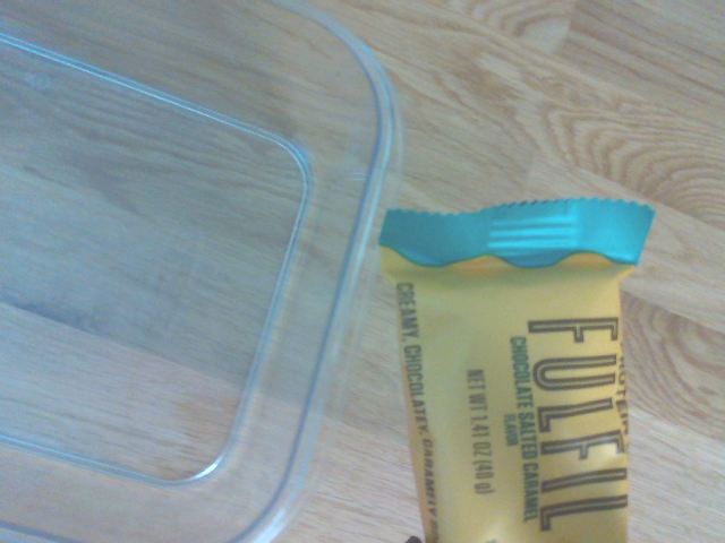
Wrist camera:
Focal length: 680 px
the spot at (271, 65) camera distance (centimeters) = 30
the spot at (1, 229) camera distance (centimeters) = 27
the spot at (53, 492) camera distance (centimeters) = 25
the spot at (671, 34) camera distance (centimeters) = 35
the spot at (300, 311) camera distance (centimeters) = 29
the spot at (274, 269) camera distance (centimeters) = 29
